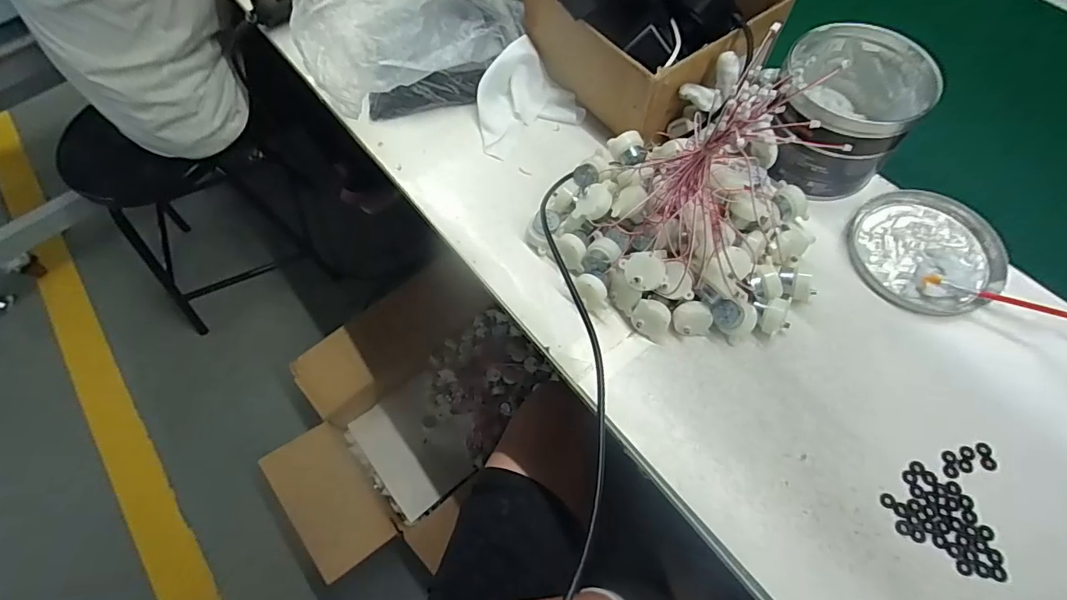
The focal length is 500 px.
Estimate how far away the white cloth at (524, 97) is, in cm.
54.6
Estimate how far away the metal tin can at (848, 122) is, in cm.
47.5
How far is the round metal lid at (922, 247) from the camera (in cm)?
46.2
